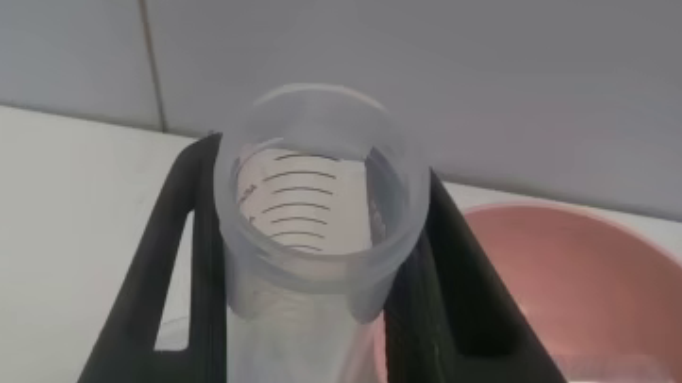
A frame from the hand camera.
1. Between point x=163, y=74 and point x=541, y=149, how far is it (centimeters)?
~22.5 centimeters
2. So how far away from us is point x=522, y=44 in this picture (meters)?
It's about 0.316 meters away.
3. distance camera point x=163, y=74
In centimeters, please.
Estimated at 36.1 centimeters.
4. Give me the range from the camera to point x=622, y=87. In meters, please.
Somewhere near 0.329 meters.
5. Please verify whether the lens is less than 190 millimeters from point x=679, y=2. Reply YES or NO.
NO
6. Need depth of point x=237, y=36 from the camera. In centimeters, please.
Roughly 33.3 centimeters from the viewpoint.
